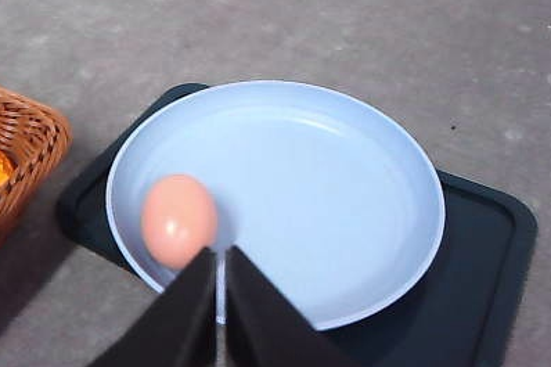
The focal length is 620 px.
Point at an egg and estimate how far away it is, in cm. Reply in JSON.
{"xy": [180, 216], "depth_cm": 34.1}
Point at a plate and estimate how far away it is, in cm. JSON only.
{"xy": [327, 193], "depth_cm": 39.9}
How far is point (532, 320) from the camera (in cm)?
34.3
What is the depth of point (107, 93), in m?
0.495
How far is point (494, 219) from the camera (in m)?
0.392
